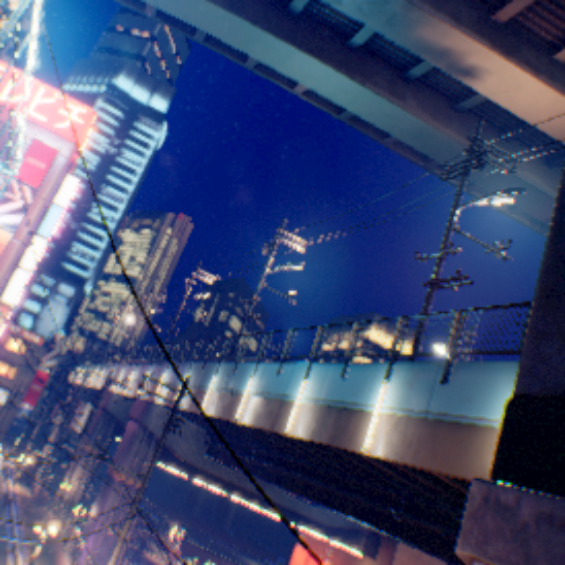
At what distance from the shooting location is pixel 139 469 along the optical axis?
127ft

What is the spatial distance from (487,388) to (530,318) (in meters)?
2.11

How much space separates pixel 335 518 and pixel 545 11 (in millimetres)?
31382

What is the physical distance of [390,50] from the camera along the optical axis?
2653 cm

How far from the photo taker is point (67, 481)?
163 ft

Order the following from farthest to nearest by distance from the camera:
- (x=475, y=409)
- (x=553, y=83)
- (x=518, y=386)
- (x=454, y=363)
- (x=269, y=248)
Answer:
(x=269, y=248) → (x=553, y=83) → (x=454, y=363) → (x=475, y=409) → (x=518, y=386)

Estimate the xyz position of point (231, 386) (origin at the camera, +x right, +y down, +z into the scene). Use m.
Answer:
(-2.41, 4.30, 30.00)

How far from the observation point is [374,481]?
23.7 meters

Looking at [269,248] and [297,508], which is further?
[297,508]

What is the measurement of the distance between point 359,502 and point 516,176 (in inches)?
597

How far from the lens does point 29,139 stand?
59293 mm

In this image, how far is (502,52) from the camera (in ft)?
74.5

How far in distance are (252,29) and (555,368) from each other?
18.0 m

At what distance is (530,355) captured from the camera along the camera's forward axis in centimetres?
1371

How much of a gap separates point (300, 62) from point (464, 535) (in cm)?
1918

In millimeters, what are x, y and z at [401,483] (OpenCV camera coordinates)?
(3412, 5865, 22078)

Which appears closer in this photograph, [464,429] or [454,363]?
[464,429]

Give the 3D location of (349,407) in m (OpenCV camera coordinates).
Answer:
(1.78, 3.40, 20.39)

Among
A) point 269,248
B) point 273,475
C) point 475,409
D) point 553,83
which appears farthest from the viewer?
point 269,248

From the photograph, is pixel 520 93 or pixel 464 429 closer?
pixel 464 429

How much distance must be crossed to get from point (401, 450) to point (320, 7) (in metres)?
16.8

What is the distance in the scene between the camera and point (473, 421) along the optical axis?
15514mm

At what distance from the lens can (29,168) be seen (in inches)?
2291
